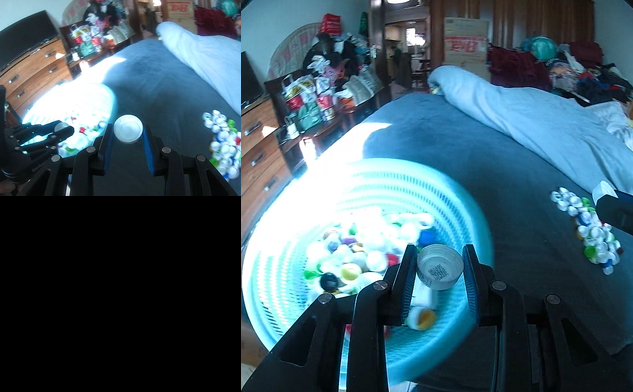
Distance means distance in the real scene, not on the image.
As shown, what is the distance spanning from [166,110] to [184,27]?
1.283 meters

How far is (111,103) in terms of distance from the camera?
0.988 ft

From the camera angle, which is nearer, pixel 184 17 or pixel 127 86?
pixel 127 86

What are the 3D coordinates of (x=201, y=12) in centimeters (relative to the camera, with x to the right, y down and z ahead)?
(94.1, -102.1, 85.0)

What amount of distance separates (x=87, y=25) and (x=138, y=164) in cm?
154.8

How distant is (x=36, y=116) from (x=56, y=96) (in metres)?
0.118

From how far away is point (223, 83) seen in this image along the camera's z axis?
0.371m

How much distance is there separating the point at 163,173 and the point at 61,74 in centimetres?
123.1

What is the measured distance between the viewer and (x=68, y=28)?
1.147 m

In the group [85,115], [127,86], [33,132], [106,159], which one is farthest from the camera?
[127,86]

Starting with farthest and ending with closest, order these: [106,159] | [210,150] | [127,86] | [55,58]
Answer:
[55,58] > [127,86] > [210,150] > [106,159]

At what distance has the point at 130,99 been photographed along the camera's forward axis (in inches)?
18.66

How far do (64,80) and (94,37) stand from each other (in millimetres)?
656

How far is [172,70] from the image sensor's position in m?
0.585

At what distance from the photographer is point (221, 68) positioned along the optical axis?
43.1cm

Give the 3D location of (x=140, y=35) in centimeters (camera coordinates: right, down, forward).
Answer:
(41.9, -133.4, 220.7)

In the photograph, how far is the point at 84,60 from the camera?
1217mm

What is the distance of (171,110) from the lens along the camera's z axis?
1.271ft

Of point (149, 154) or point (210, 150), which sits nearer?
point (149, 154)

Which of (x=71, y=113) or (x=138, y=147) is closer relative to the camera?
(x=138, y=147)

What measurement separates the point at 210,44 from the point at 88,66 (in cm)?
121.9

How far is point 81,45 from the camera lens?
1.242m

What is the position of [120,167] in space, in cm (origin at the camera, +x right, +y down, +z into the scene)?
(-0.2, 18.5, 27.2)
